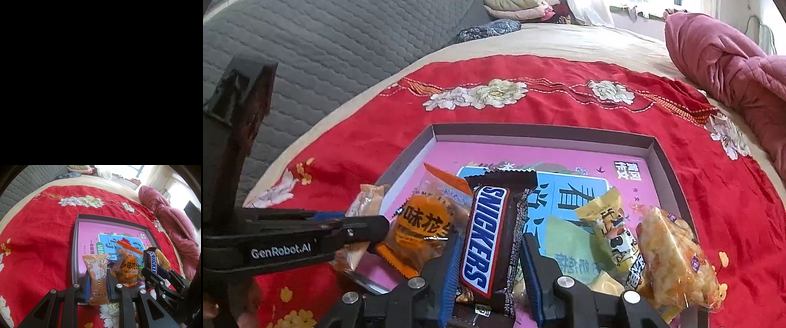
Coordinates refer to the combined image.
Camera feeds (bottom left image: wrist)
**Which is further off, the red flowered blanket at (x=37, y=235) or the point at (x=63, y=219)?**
the point at (x=63, y=219)

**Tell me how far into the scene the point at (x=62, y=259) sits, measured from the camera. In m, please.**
0.151 meters

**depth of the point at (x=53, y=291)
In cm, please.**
6.4 centimeters

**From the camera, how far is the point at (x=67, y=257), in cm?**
15.6 centimeters

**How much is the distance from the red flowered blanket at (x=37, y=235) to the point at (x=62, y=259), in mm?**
87 millimeters

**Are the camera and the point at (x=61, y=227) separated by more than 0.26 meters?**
nope

